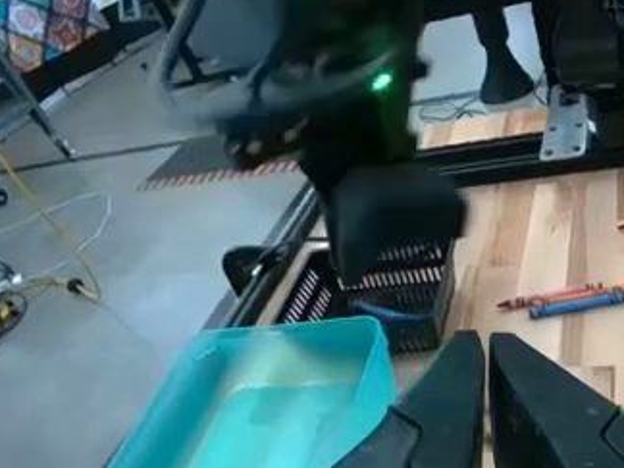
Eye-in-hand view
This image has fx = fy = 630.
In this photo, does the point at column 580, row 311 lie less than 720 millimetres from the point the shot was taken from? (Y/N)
Y

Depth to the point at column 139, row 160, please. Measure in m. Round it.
3.99 metres

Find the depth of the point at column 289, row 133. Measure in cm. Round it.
32 centimetres

